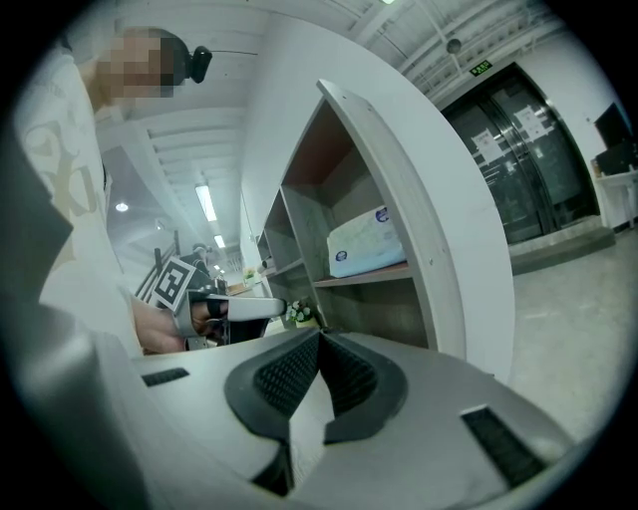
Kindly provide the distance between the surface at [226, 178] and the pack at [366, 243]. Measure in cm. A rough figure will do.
280cm.

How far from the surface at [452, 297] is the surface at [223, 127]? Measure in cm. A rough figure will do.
235cm.

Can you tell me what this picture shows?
A fisheye view over a gripper with black ridged fingers shows a shelf holding a white and pale blue soft pack, with a person in a white top on the left and dark glass doors on the right.

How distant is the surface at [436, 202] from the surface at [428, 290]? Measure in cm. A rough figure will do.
16cm.

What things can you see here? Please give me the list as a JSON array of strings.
["gripper with black ridged fingers", "shelf unit", "white and pale blue soft pack", "person in a white top", "black-and-white square marker", "potted plant", "glass doors", "green exit sign", "ceiling lights", "white wall"]

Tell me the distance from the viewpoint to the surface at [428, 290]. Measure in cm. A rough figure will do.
14cm.

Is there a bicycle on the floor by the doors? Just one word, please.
No

